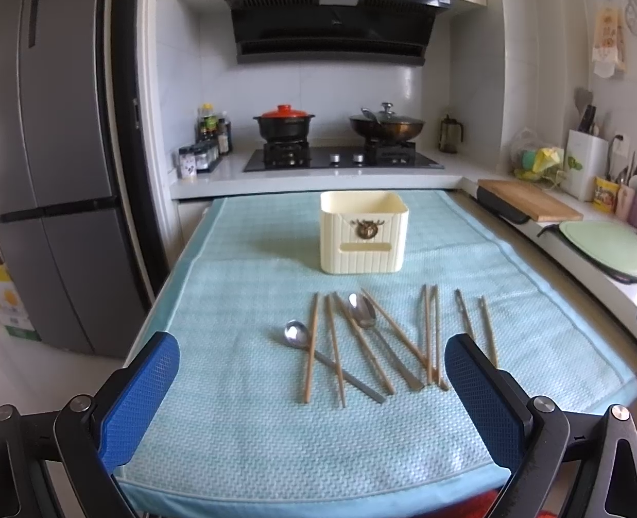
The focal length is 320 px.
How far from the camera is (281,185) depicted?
99.2 centimetres

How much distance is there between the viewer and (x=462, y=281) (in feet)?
1.873

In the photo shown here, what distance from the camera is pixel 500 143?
1060 mm

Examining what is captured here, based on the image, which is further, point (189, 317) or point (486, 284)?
point (486, 284)

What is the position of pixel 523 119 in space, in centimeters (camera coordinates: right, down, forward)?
(84.1, -55.3, 100.4)

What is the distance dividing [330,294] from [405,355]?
184 millimetres

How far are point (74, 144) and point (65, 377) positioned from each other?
1114mm

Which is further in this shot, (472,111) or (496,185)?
(472,111)

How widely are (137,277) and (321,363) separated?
92.5cm

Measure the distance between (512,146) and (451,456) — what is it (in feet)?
3.907

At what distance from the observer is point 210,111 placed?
1270mm

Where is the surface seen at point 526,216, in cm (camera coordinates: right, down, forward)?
(54.0, -10.5, 69.5)

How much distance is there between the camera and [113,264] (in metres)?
1.006

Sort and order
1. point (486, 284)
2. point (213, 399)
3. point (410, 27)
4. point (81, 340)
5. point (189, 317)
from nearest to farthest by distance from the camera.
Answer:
point (213, 399) → point (189, 317) → point (486, 284) → point (410, 27) → point (81, 340)

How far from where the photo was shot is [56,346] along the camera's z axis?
4.007ft

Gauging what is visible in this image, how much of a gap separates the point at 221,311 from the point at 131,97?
729 mm

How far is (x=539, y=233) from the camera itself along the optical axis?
0.628 metres

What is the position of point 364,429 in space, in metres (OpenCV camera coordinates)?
(0.053, 0.191, 0.318)

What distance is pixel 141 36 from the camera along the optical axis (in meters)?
0.651

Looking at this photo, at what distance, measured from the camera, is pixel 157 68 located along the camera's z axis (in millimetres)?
775

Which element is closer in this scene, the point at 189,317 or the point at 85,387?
the point at 189,317

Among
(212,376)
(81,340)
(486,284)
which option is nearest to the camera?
(212,376)

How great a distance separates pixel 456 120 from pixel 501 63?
457mm
